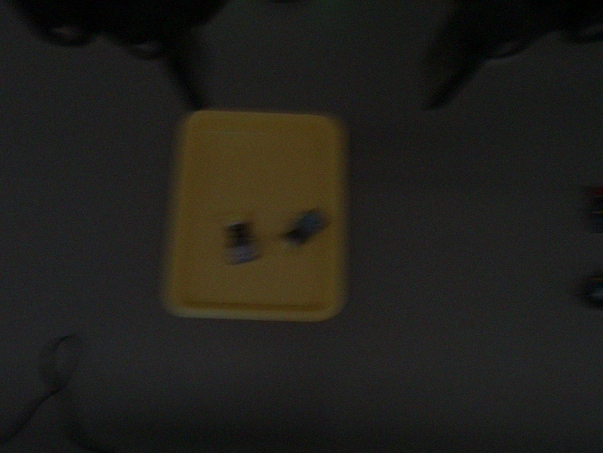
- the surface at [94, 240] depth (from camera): 58 cm
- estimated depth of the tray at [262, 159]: 62 cm
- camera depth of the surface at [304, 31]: 67 cm
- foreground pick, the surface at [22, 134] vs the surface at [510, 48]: the surface at [510, 48]
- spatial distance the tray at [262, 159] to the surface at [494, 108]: 43 cm
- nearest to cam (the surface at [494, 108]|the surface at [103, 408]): the surface at [103, 408]
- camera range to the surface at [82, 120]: 62 cm
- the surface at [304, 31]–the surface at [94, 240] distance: 52 cm
